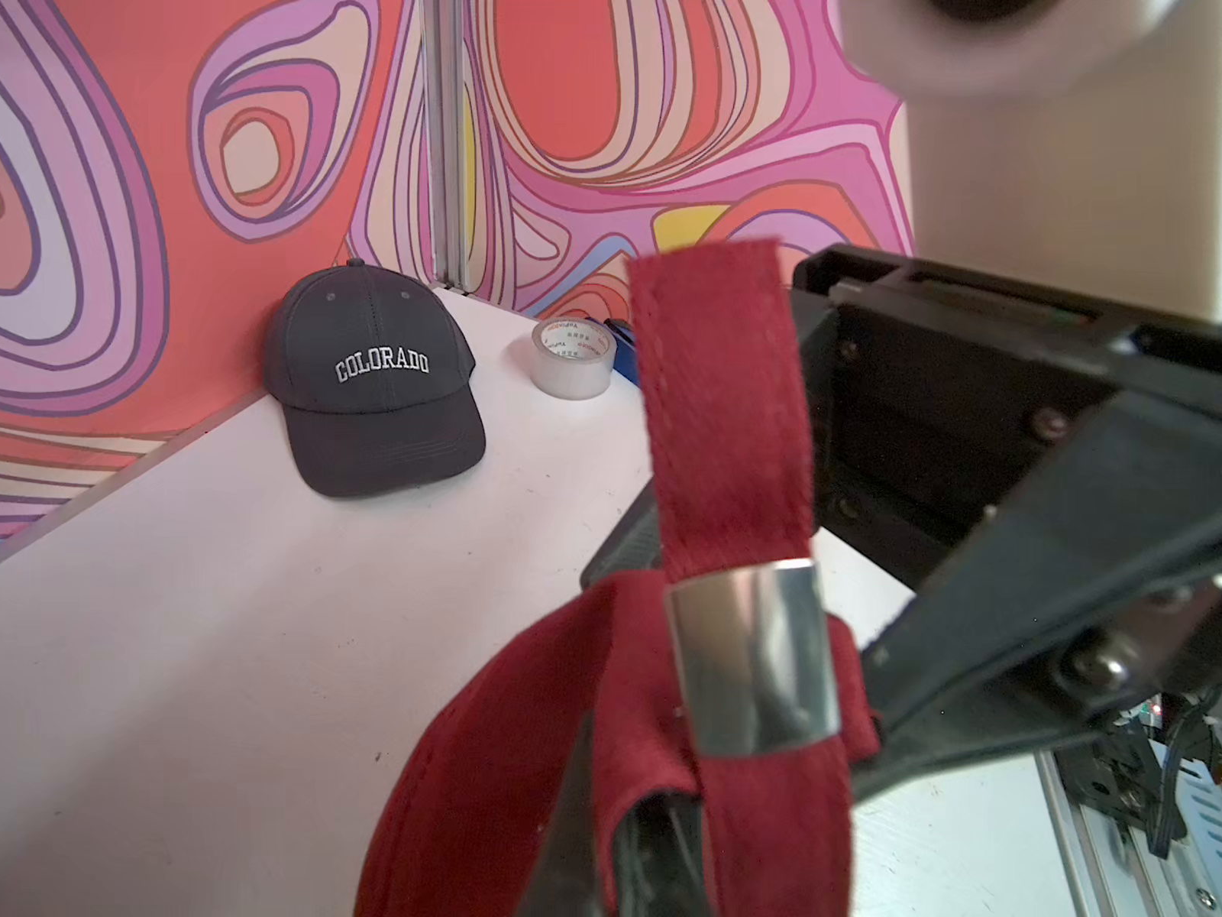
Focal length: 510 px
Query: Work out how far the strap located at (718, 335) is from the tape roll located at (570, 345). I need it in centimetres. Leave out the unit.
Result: 55.8
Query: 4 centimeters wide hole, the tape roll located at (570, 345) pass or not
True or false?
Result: False.
